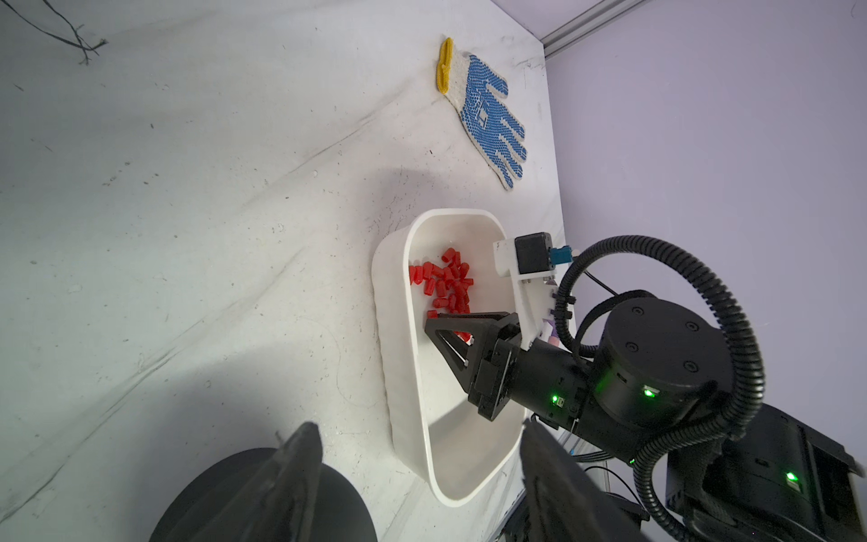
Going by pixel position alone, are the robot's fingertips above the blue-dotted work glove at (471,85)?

no

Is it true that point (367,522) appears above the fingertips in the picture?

no

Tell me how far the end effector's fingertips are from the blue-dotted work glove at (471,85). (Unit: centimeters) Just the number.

43.6

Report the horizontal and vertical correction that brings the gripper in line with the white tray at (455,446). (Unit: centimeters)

right by 3.2, down by 22.2

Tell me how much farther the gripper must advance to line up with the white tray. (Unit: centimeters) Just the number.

14.9

